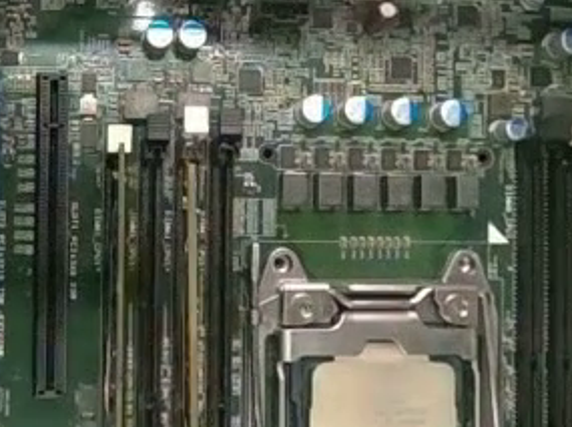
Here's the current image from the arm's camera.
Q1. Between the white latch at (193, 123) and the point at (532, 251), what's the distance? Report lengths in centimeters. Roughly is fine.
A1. 11 cm

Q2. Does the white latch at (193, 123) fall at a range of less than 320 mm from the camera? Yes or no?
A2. Yes

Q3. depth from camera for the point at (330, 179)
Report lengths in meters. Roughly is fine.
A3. 0.23 m

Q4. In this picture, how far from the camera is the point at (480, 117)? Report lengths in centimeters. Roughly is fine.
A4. 25 cm

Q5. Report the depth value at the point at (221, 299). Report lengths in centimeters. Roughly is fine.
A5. 23 cm

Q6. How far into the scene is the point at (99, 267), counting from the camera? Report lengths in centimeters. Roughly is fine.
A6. 22 cm

